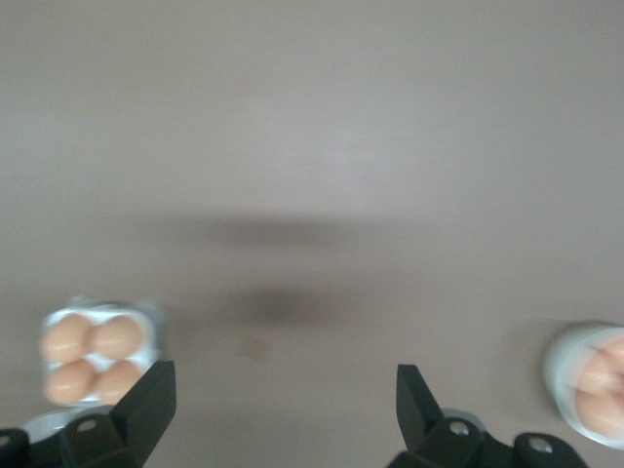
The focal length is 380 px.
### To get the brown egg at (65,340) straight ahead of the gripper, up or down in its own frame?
down

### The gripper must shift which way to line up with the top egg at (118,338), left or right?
left

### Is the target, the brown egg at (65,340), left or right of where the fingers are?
left

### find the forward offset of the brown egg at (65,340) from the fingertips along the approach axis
17.8 centimeters

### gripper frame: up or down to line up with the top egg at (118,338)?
down

